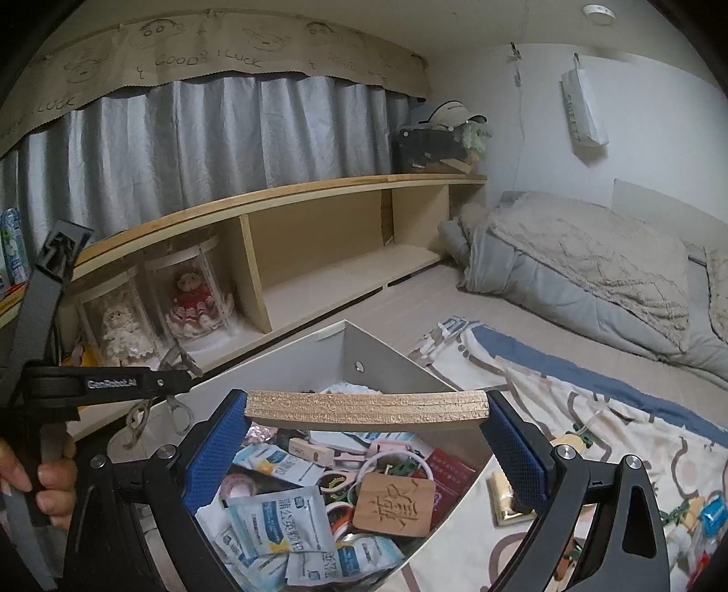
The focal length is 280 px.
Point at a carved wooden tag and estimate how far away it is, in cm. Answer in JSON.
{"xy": [394, 504], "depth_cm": 22.5}
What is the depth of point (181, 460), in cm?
6.1
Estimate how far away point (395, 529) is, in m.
0.205
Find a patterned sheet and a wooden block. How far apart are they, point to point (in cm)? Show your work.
Patterned sheet: at (591, 410), depth ≈ 32.7 cm
Wooden block: at (366, 408), depth ≈ 10.2 cm
Gap across the image ≈ 38.6 cm
Depth gap = 32.7 - 10.2 = 22.5 cm
Distance = √(gap across the image² + depth gap²) = √(38.6² + 22.5²) = 44.7 cm
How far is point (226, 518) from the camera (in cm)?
18.9
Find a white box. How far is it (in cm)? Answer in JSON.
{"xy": [386, 360], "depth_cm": 35.9}
